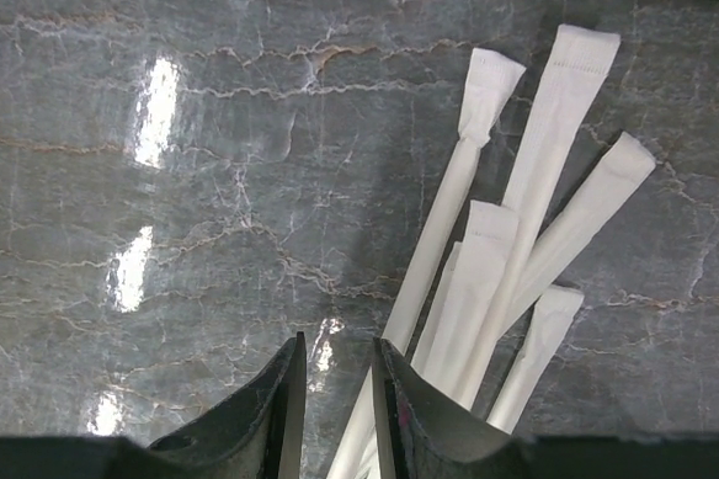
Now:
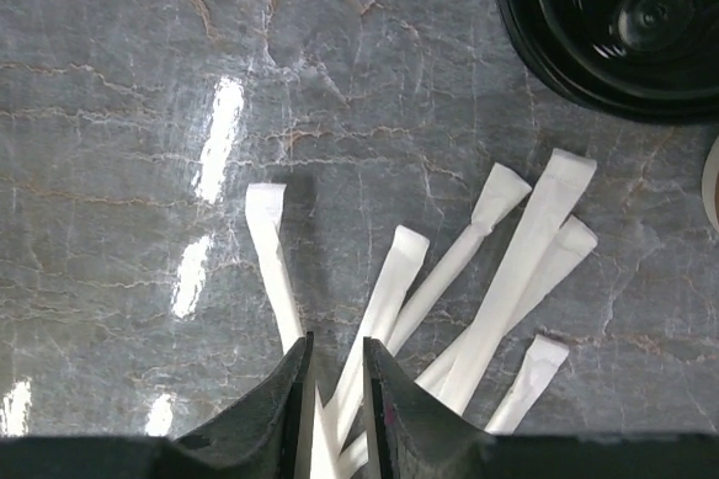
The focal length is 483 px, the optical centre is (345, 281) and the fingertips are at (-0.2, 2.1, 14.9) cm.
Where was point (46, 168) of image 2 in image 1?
out of view
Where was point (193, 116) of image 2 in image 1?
[187, 25]
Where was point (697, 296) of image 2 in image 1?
out of view
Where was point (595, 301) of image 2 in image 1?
[684, 257]
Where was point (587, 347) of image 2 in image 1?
[670, 313]
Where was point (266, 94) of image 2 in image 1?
out of view
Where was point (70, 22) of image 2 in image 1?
out of view
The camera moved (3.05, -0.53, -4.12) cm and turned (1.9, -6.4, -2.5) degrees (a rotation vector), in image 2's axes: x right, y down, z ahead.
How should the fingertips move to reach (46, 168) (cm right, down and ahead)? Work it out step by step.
Same point in image 1: out of view, so can't triangulate
Depth by eye ≈ 18.8 cm
Right of the camera ≈ -11.8 cm
Down from the camera ≈ -4.5 cm
From the fingertips = (right, down, depth) − fingertips = (-11.8, -4.5, 18.8) − (-0.2, 2.1, 14.9) = (-11.6, -6.6, 3.9) cm
Is that point where the fingertips would close? no
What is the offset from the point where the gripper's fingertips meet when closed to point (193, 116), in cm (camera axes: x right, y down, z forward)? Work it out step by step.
Same point in image 1: (187, 25)
Lens distortion: small
Corrected for the turn = (187, 25) rotated by (-1.9, 6.4, 2.5) degrees = (257, 47)
Disparity in y = 47 − 116 = -69 px
Pixels from centre = 47 − 281 = -234 px
Depth = (focal length × move down − pixels from centre × move ahead) / disparity = (483 × (-0.53) − (-234) × (-4.12)) / (-69) = (-255.99 − 964.08) / (-69) = -1220.07 / (-69) = 17.7 cm
Right of the camera = (x − centre x) × depth / focal length = (193 − 345) × 17.7 / 483 = -5.6 cm
Down from the camera = (y − centre y) × depth / focal length = (116 − 281) × 17.7 / 483 = -6.0 cm
From the fingertips = (right, down, depth) − fingertips = (-5.6, -6.0, 17.7) − (-0.2, 2.1, 14.9) = (-5.4, -8.1, 2.8) cm
Is that point where the fingertips would close? no
